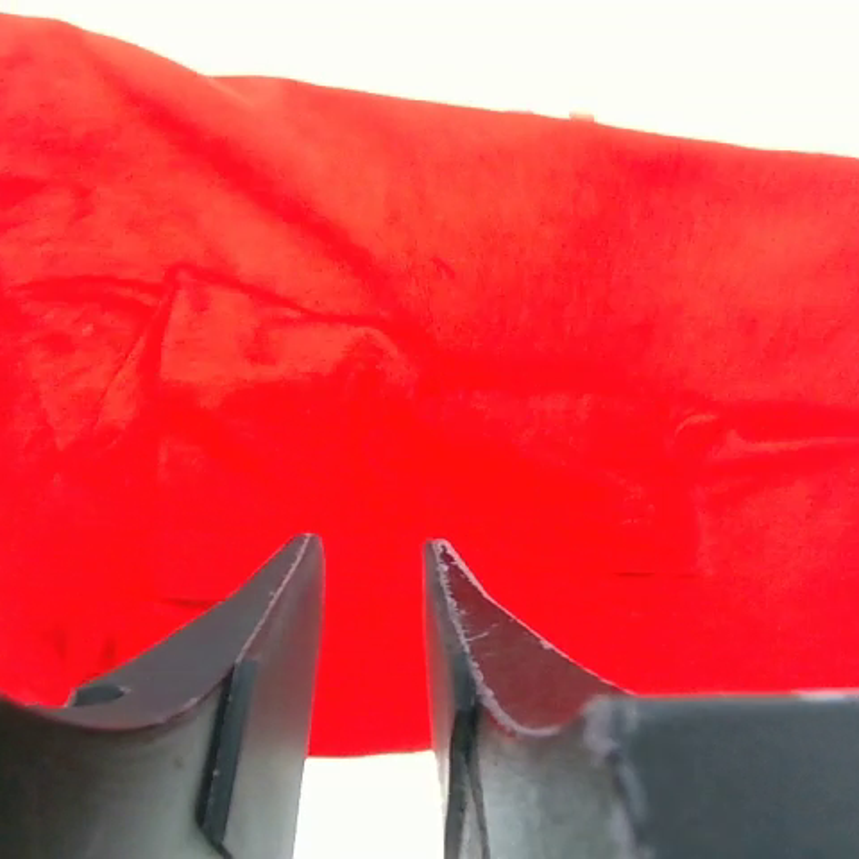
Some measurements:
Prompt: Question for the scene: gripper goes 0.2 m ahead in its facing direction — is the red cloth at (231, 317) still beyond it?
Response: no

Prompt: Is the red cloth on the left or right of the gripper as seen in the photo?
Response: left

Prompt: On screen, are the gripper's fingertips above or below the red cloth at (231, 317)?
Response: below

